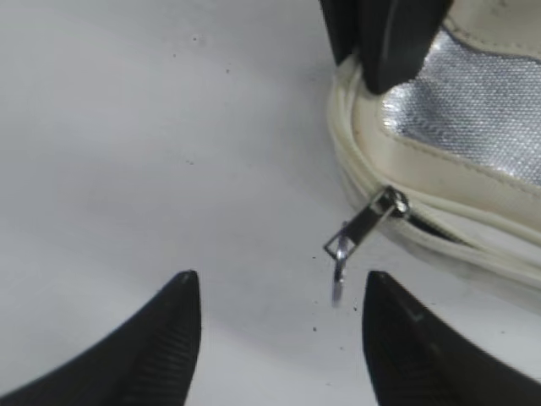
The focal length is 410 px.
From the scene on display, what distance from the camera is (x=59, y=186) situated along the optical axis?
1.030 ft

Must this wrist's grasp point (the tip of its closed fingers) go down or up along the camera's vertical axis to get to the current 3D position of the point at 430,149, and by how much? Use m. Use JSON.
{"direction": "up", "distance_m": 0.048}

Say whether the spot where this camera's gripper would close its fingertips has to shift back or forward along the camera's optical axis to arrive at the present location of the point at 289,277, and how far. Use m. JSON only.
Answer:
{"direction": "forward", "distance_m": 0.149}

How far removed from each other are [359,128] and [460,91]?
32 millimetres

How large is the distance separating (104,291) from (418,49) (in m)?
0.257

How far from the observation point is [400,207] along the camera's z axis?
5.00 inches

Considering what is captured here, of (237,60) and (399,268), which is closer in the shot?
(399,268)

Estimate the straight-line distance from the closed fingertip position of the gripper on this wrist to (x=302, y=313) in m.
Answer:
0.151

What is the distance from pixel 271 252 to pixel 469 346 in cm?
19.7

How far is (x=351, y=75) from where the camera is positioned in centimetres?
13.6

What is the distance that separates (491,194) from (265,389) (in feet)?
0.645

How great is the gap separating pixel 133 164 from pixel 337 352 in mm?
190

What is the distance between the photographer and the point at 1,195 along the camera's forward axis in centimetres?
32.3

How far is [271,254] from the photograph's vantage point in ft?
0.898

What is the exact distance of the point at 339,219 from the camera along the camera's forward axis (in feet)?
0.882

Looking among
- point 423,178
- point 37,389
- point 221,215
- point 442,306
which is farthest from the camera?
point 221,215

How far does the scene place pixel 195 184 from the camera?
29.3cm

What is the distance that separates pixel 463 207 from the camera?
12.3 centimetres

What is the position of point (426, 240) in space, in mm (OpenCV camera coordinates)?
(47, 16, 126)

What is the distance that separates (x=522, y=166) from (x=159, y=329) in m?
0.109

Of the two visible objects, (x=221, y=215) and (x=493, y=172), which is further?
(x=221, y=215)

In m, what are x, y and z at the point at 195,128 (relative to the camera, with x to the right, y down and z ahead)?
(-0.054, -0.043, 0.300)

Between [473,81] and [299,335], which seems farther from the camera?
[299,335]

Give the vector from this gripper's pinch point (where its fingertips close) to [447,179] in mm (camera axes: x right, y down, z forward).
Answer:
(50, -38, 6)

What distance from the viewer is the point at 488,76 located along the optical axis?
0.130 metres

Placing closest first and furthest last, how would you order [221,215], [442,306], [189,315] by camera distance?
1. [189,315]
2. [442,306]
3. [221,215]

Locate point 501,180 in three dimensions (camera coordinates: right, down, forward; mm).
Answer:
(67, -2, 122)
